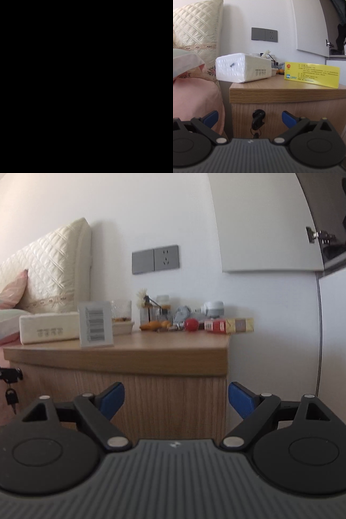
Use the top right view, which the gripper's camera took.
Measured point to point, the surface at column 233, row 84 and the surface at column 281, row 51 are 0.520 m apart.
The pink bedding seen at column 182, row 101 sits 0.152 m from the camera.
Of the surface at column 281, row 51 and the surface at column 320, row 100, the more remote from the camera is the surface at column 281, row 51.
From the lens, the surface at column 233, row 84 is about 0.168 m away.
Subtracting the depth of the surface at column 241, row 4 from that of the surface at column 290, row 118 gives -0.365 m.
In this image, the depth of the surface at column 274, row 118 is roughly 0.174 m.
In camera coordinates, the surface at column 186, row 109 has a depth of 0.146 m.
